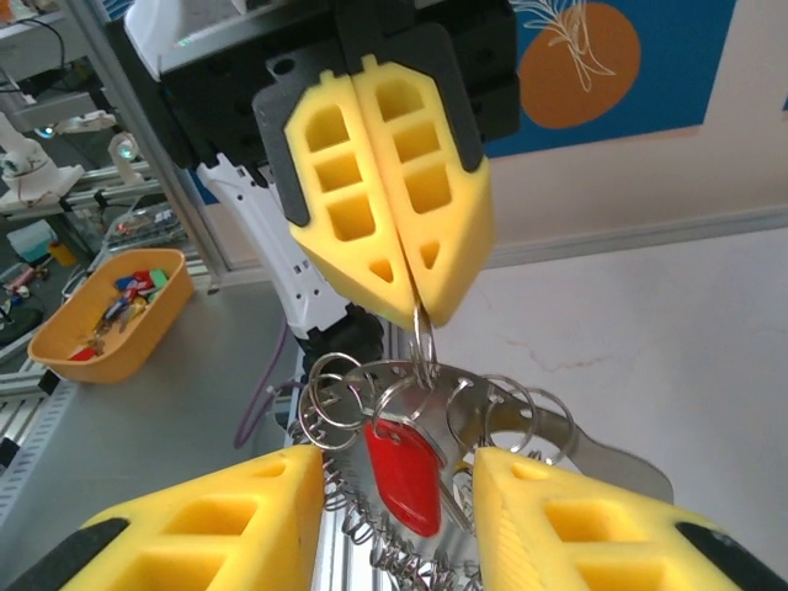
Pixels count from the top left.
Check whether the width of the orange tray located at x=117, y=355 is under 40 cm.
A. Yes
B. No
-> A
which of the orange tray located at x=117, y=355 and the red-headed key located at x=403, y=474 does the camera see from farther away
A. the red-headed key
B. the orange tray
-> B
